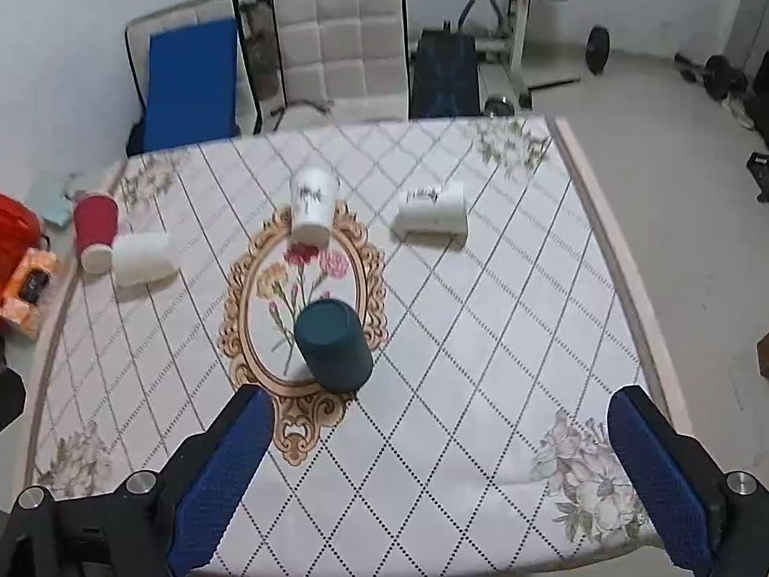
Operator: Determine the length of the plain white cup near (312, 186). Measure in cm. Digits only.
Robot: 10.5
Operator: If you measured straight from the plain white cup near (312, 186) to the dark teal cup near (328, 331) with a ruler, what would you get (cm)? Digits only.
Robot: 24.8
